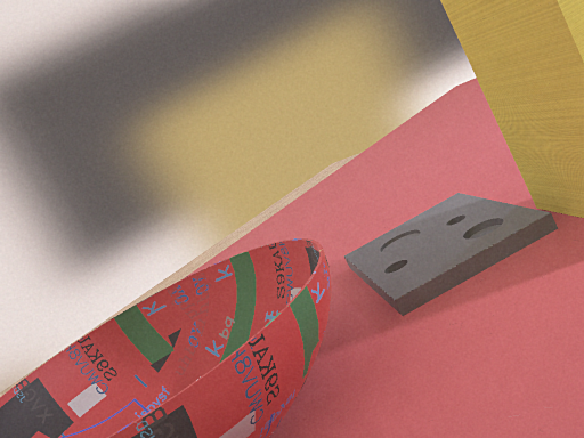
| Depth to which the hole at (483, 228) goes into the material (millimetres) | 5 millimeters |
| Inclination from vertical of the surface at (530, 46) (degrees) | 0° |
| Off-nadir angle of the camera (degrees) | 80° |
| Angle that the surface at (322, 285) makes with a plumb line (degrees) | 13° |
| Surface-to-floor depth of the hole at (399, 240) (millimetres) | 3 millimeters |
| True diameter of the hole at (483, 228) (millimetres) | 30 millimeters |
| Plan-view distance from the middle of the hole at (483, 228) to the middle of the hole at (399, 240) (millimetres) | 88 millimeters |
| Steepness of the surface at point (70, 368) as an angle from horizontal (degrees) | 71° |
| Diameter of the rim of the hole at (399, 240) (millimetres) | 37 millimeters |
